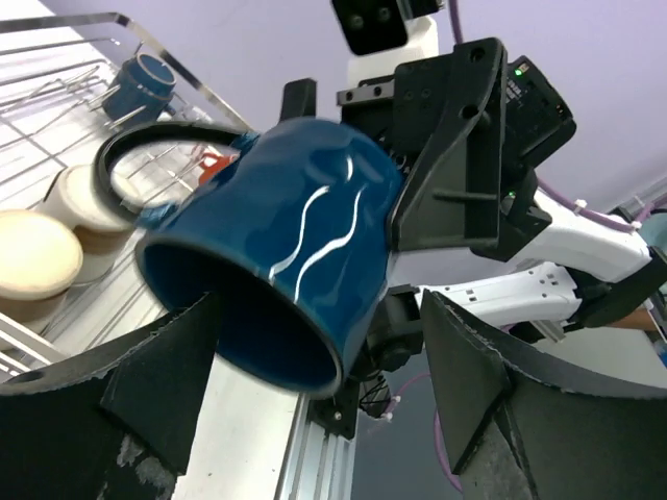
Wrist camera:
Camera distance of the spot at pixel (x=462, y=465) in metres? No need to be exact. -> around 0.11 metres
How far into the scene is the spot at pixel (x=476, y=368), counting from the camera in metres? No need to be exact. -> around 0.09 metres
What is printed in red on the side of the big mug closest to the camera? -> The wavy lines are white, not red.
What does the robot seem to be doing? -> It seems to be moving mugs to or from a wire rack.
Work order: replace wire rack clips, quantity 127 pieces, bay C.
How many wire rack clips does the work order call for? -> The work order calls for 127 pieces.
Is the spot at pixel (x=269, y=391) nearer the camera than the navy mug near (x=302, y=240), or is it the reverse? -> the navy mug near (x=302, y=240)
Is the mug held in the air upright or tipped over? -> It is tipped over, with its open rim facing down toward the camera.
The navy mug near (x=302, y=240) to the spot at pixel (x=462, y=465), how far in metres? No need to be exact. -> around 0.08 metres
